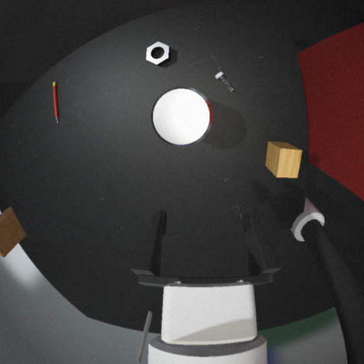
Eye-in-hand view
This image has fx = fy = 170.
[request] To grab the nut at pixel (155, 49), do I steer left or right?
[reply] Left.
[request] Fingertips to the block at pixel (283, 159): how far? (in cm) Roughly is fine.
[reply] 19 centimeters.
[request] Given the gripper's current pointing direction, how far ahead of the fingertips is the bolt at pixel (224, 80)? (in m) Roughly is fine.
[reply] 0.22 meters.
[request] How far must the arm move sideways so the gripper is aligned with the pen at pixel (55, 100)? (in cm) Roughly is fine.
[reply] Left by 34 centimeters.
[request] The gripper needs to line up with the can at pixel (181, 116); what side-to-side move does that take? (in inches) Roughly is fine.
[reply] Left by 1 inch.
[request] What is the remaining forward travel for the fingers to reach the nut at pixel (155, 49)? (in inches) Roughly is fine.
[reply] 10 inches.
